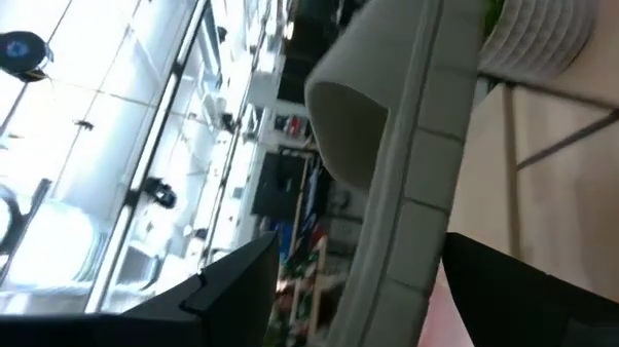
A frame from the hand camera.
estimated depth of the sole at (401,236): 0.092 meters
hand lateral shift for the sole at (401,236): right: 0.009 meters
